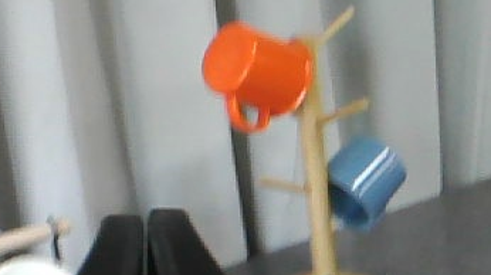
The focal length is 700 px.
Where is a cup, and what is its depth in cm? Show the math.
Pixel: (261, 71)
Opposite edges: (231, 23), (286, 112)
Span in pixels = √((286 - 231)² + (112 - 23)²) = 105 px
Real span ≈ 9.1 cm
Depth = focal length × real span / span in pixels = 700 × 9.1 / 105 = 60.7 cm
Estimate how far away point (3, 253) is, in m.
0.54
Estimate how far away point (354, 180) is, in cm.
65.7
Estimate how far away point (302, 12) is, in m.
0.79
